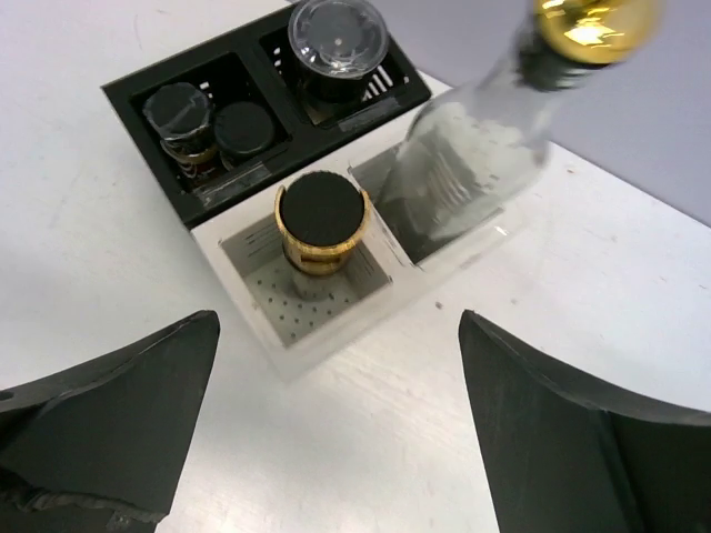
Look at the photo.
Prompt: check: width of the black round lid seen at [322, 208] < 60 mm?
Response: yes

